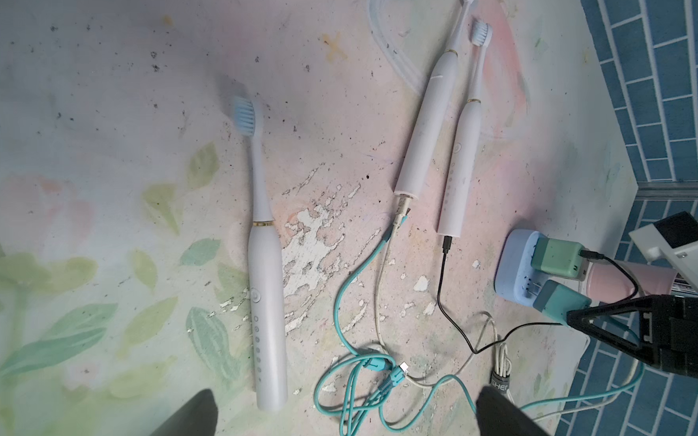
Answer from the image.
How far does the teal adapter at pixel <562, 303> lie from the point of view of this shot? Reply in plain English.
=> It's about 315 millimeters away.
Camera distance of the point at <92, 330>? Reply in plain English.
=> 152 millimeters or so.
whats closer to the camera the point at <579, 192> or the point at <144, 265>
Reply in plain English.
=> The nearer one is the point at <144, 265>.
Need depth of the point at <289, 340> from the camera. Reply in plain English.
=> I'd estimate 218 millimeters.
